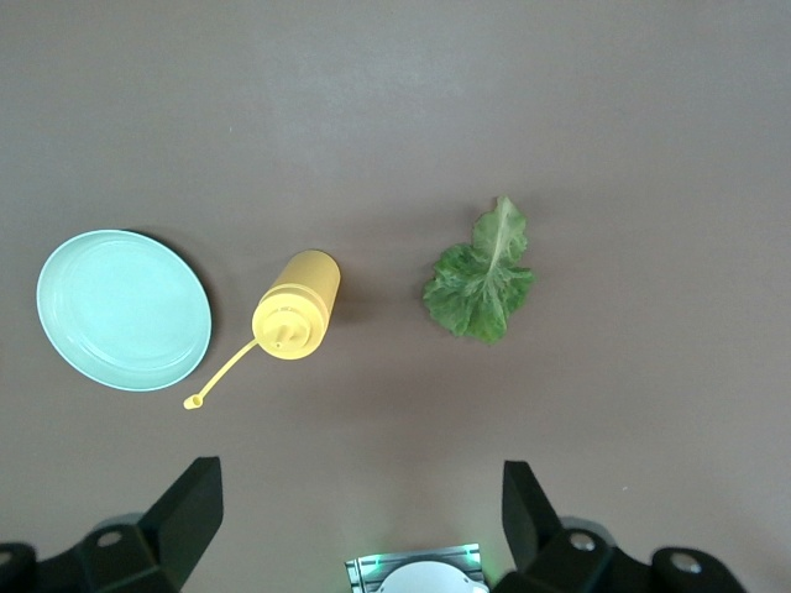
Operator: What move in the plane normal to the approach direction makes the tool tip face the green lettuce leaf at pixel (478, 284) head-on? Reply in plain English.
Robot: Adjust 0.107 meters to the right and 0.030 meters up.
Operator: Is the yellow squeeze bottle at pixel (292, 314) on the left or right of the gripper as seen in the photo? Reply in plain English.
Robot: Hmm, left.
Operator: What forward distance along the gripper's axis separates the fingertips from the yellow squeeze bottle at pixel (292, 314)? Reply in plain English.
Robot: Still 0.237 meters.
Operator: How far ahead, along the approach direction, is the green lettuce leaf at pixel (478, 284) from the gripper fingers? Reply in plain English.
Robot: Close to 0.393 meters.
Operator: I want to point straight at the yellow squeeze bottle at pixel (292, 314). In my camera view, up or down? Reply in plain English.
Robot: It has to go up to point at the yellow squeeze bottle at pixel (292, 314).
